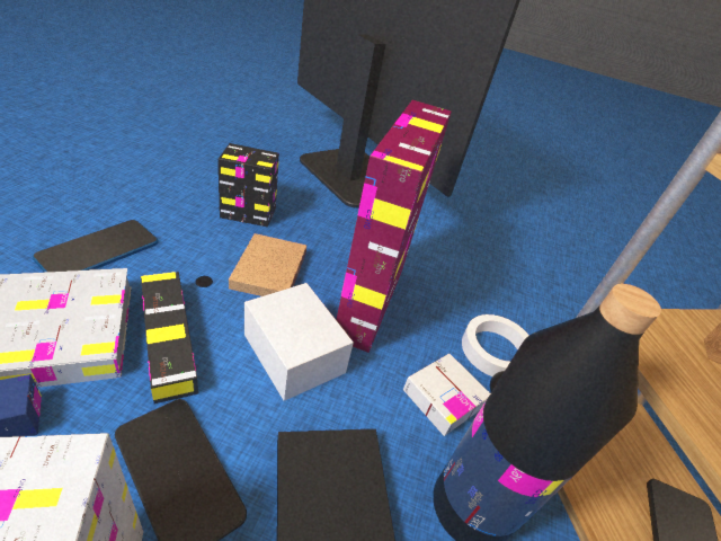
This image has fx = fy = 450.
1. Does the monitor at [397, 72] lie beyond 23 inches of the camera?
yes
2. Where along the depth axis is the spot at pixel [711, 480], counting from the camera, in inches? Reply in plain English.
I'd estimate 13.4 inches.
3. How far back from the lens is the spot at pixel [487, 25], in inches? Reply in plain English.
I'd estimate 24.6 inches.
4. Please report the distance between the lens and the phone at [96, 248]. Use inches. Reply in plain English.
Close to 26.2 inches.
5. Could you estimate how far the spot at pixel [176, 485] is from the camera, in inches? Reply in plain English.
Maybe 17.2 inches.
